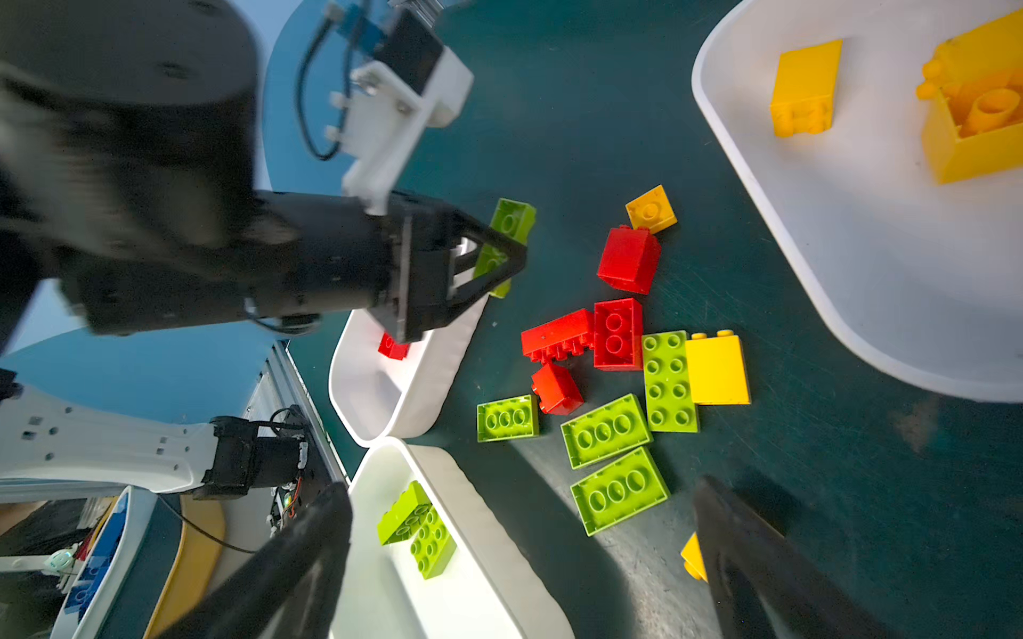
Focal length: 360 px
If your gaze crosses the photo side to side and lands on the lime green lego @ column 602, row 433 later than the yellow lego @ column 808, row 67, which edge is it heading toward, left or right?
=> Left
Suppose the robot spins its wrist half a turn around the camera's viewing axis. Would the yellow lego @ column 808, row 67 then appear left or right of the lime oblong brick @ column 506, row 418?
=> Left
